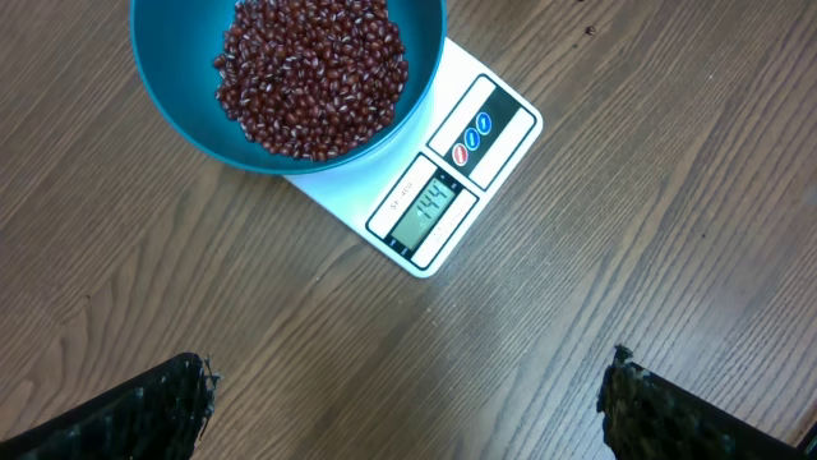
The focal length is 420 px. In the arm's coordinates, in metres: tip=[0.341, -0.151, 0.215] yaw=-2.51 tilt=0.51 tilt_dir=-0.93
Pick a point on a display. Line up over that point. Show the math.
Display: pixel (421, 217)
Where the gripper would land: (410, 291)
Gap right in the image: about 0.008 m
Gap up in the image: about 0.055 m
Image right, in the arm's axes = (cos(yaw), sin(yaw)) = (cos(-2.51), sin(-2.51)) = (-0.807, -0.590)
Image up, in the arm's axes = (-sin(yaw), cos(yaw)) = (0.590, -0.807)
Move = gap right * image right + gap up * image up = 0.008 * (-0.807, -0.590) + 0.055 * (0.590, -0.807) = (0.026, -0.049) m
New position = tip + move = (0.341, -0.151) + (0.026, -0.049) = (0.367, -0.200) m
Distance to move = sqrt(0.026^2 + (-0.049)^2) = 0.055 m
Lined up before the move (within 0.02 m)? 0.055 >= 0.02, so no
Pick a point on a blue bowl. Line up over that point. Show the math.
Blue bowl: pixel (176, 26)
Where the gripper would land: (410, 291)
Gap right in the image: about -0.141 m
Gap up in the image: about 0.161 m
Image right, in the arm's axes = (cos(yaw), sin(yaw)) = (cos(-2.51), sin(-2.51)) = (-0.807, -0.590)
Image up, in the arm's axes = (-sin(yaw), cos(yaw)) = (0.590, -0.807)
Move = gap right * image right + gap up * image up = -0.141 * (-0.807, -0.590) + 0.161 * (0.590, -0.807) = (0.209, -0.047) m
New position = tip + move = (0.341, -0.151) + (0.209, -0.047) = (0.550, -0.198) m
Distance to move = sqrt(0.209^2 + (-0.047)^2) = 0.214 m
Lined up before the move (within 0.02 m)? 0.214 >= 0.02, so no
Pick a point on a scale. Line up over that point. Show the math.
Scale: pixel (410, 196)
Where the gripper would land: (410, 291)
Gap right in the image: about -0.001 m
Gap up in the image: about 0.070 m
Image right, in the arm's axes = (cos(yaw), sin(yaw)) = (cos(-2.51), sin(-2.51)) = (-0.807, -0.590)
Image up, in the arm's axes = (-sin(yaw), cos(yaw)) = (0.590, -0.807)
Move = gap right * image right + gap up * image up = -0.001 * (-0.807, -0.590) + 0.070 * (0.590, -0.807) = (0.042, -0.056) m
New position = tip + move = (0.341, -0.151) + (0.042, -0.056) = (0.383, -0.207) m
Distance to move = sqrt(0.042^2 + (-0.056)^2) = 0.070 m
Lined up before the move (within 0.02 m)? 0.070 >= 0.02, so no
